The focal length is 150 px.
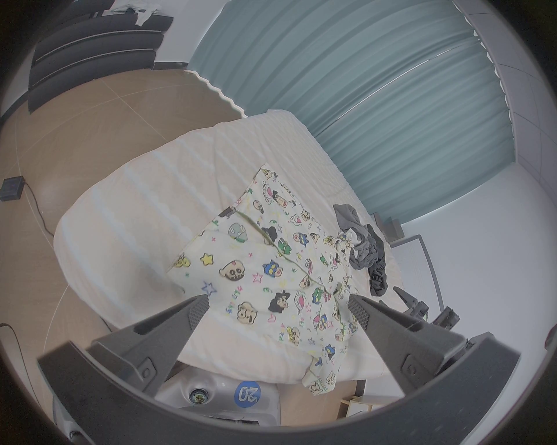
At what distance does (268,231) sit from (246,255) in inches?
3.78

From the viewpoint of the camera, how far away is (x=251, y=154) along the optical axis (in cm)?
47.3

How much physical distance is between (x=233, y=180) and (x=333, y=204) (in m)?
0.590

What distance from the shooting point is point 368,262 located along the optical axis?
668 mm

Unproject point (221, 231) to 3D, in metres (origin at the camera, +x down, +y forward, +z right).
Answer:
(0.017, 0.283, -0.110)

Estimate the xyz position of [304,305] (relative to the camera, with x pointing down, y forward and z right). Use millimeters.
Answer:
(211, 348, 66)

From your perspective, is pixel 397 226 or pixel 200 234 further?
pixel 397 226

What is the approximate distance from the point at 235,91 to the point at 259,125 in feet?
3.986

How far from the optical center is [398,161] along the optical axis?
1.267 m

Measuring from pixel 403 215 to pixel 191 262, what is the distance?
7.800ft

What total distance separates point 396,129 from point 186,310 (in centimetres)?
182.4

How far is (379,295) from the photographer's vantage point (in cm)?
67.2

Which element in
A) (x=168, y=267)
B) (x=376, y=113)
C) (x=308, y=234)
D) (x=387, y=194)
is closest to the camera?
(x=168, y=267)

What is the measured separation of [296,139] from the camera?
32.94 inches

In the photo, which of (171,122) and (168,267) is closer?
(168,267)

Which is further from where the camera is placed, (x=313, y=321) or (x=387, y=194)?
(x=387, y=194)

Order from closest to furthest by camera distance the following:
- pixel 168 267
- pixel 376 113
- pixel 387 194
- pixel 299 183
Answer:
pixel 168 267
pixel 299 183
pixel 376 113
pixel 387 194

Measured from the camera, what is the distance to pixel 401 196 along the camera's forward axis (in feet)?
4.978

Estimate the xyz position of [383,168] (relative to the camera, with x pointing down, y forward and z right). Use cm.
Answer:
(-59.3, 137.7, 115.5)

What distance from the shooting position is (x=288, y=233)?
42.6 centimetres

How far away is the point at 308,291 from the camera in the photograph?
373mm

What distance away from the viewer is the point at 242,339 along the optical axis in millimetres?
221

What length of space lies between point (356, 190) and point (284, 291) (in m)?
1.726
